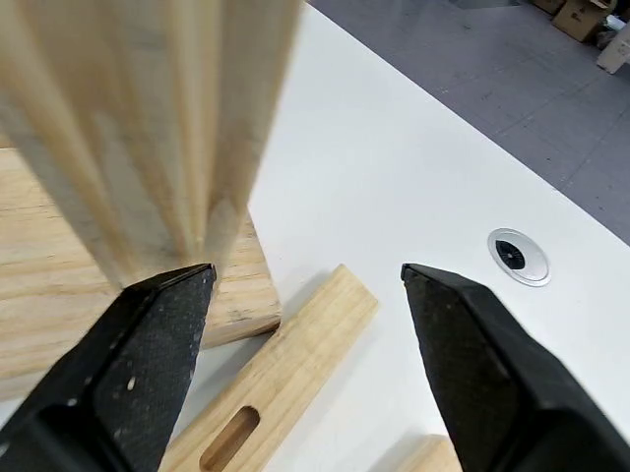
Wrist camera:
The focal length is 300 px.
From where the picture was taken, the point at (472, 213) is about eleven inches away.
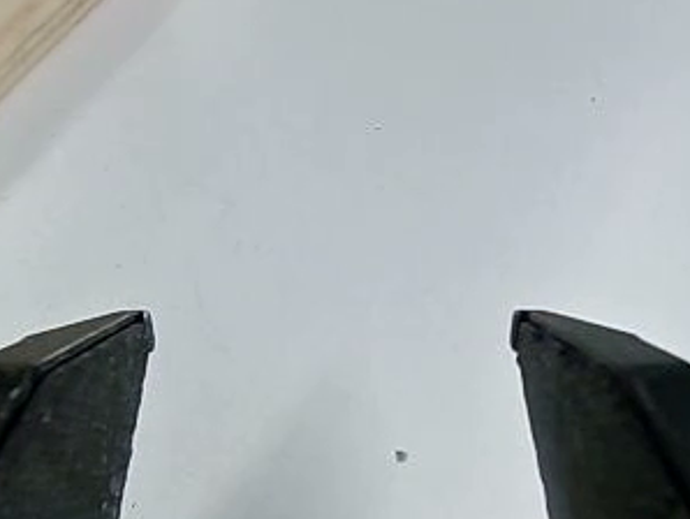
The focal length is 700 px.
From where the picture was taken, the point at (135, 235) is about five inches away.
